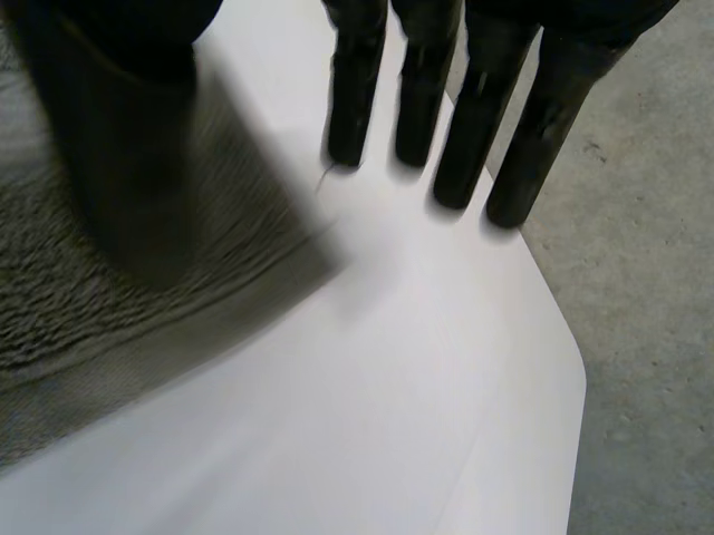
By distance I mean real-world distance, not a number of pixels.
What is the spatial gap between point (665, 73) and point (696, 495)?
0.49 meters

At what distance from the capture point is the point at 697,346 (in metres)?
0.47

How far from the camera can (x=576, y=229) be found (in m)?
0.49

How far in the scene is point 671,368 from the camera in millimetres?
492

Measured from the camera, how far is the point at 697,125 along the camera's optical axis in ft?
1.34

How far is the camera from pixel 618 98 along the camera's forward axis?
0.43 metres

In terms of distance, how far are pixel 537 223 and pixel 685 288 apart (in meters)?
0.16

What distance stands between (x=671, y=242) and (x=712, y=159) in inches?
3.41

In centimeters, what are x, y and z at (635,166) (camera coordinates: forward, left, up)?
(44.5, -28.8, 9.9)

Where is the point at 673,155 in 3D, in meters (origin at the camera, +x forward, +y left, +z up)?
(0.427, -0.314, 0.106)

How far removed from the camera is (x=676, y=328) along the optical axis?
47.6 centimetres

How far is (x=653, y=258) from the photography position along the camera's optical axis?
0.47 meters

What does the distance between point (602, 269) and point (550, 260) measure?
56mm

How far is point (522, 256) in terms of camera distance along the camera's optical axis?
0.50 m

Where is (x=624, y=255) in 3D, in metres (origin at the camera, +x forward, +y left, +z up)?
(0.478, -0.297, 0.009)

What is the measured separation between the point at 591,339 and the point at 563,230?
140 mm

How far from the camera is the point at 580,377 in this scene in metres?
0.51

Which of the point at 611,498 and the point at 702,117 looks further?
the point at 611,498

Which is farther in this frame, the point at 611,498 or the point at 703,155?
the point at 611,498

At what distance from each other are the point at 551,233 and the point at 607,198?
0.07 m
